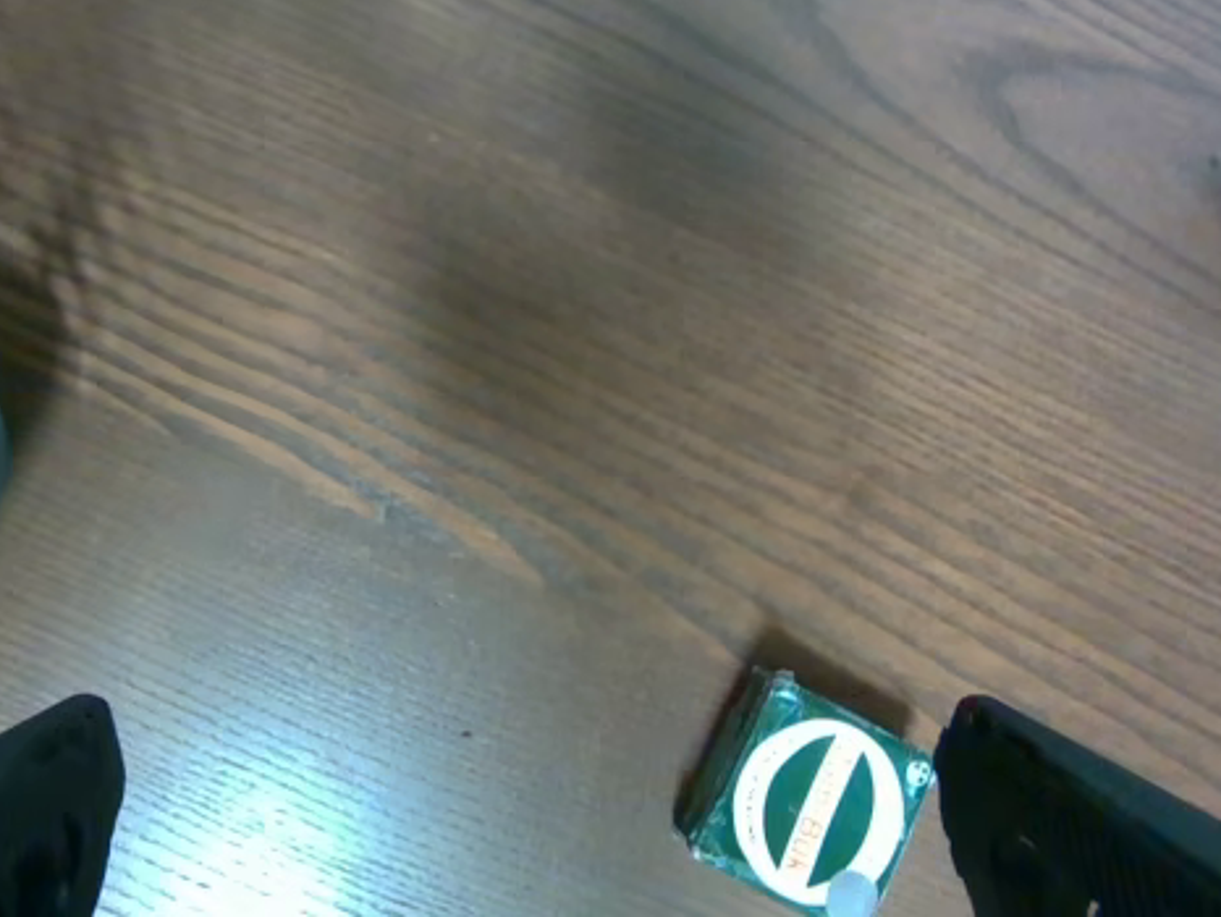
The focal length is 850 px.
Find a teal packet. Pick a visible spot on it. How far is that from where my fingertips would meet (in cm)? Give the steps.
Where the fingertips would meet: pixel (514, 747), depth ≈ 9.5 cm
Teal packet: pixel (805, 800), depth ≈ 26.7 cm
Forward = object depth - fingertip depth = 26.7 - 9.5 = 17.2 cm
Right of the fingertips ≈ 9.0 cm
Down from the fingertips ≈ 7.8 cm
Straight-line distance = √(forward² + right² + down²) = √(17.2² + 9.0² + 7.8²) = 20.9 cm
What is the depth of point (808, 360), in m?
0.32
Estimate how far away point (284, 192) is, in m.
0.30
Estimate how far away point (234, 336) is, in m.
0.30
